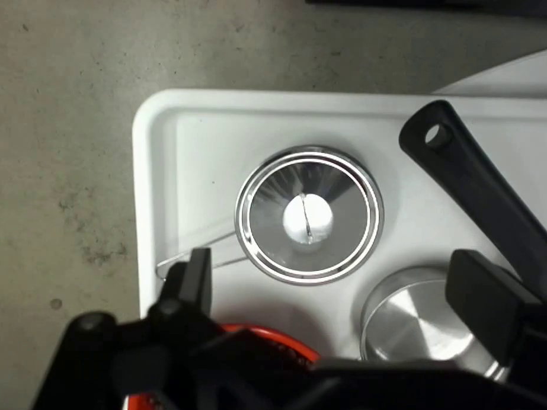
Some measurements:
> When the black pan handle is dragged toward the photo's centre, which side of it leads, left or right?
left
> Which side of the black pan handle is the inner side, facing the round shiny metal lid, in the image, right or left?
left
> Measuring sideways from the small steel pot at (412, 320), which edge of the frame, right or left, could a ruler reach only in the longest distance?
left
> If you read the image row by row starting at the bottom edge, which of the black pan handle or the round shiny metal lid comes up first?
the round shiny metal lid
